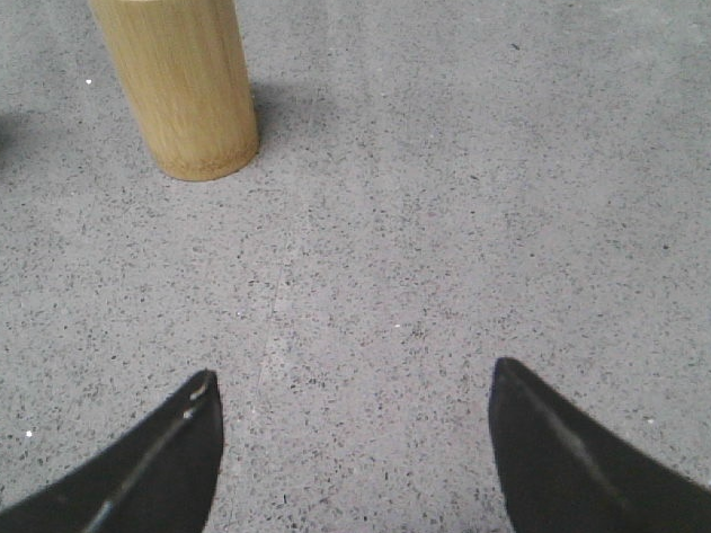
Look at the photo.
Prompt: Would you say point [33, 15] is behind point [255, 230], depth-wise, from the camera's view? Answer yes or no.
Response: yes

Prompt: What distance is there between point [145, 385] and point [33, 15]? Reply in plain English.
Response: I'd say 44.2 centimeters.

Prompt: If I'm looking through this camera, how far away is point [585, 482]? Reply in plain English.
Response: Approximately 7.3 centimeters.

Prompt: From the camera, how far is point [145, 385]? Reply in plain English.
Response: The depth is 28.8 centimeters.

